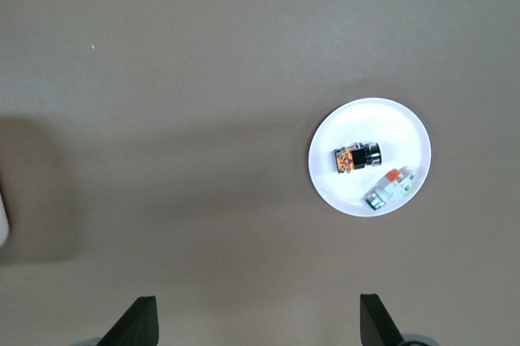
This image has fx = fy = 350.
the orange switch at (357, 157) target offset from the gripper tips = Right 12.8 cm / up 4.7 cm / forward 35.3 cm.
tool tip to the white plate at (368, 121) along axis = 36.6 cm.
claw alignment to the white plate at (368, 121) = Right 14.6 cm / up 10.0 cm.
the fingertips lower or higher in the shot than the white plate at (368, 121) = Lower.
